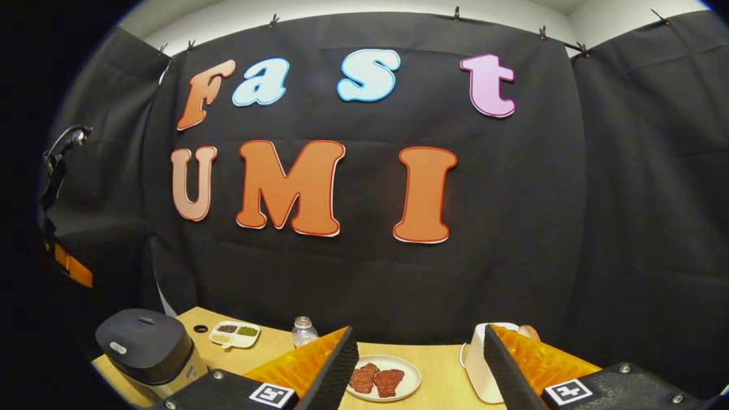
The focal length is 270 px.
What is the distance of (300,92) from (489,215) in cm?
72.8

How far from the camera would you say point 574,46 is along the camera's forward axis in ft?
2.188

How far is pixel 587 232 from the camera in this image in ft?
2.038

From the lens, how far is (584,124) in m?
0.660

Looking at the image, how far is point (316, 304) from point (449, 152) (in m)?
0.659

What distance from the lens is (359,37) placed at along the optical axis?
73.2 cm

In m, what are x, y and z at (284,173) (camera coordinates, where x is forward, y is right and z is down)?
(0.754, -0.243, -0.107)

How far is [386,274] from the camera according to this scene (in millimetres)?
722

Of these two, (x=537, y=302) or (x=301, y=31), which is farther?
(x=301, y=31)

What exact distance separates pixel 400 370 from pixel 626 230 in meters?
0.780

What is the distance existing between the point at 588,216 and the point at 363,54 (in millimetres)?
974

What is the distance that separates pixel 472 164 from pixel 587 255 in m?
0.528

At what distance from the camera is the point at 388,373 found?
50.1 cm

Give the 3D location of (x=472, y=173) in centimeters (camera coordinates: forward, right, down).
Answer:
(68.9, 30.5, -10.5)

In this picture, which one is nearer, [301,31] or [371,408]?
[371,408]

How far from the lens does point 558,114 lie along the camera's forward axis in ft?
2.167

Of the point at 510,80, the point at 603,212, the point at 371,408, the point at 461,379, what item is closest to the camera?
the point at 371,408

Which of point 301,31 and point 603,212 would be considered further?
point 301,31

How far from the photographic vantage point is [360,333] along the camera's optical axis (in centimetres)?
73.3

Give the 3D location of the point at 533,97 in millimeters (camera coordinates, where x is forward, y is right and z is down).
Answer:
(670, 546, -430)

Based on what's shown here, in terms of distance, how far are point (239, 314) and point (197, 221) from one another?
405mm

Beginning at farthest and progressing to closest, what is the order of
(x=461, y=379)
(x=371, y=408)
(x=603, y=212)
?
(x=603, y=212)
(x=461, y=379)
(x=371, y=408)

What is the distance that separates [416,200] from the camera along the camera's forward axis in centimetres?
70.9
